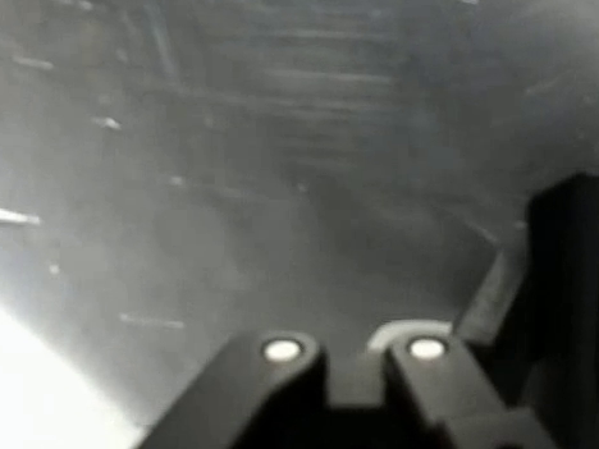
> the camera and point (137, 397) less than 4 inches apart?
No.
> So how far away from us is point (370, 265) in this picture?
167 millimetres.
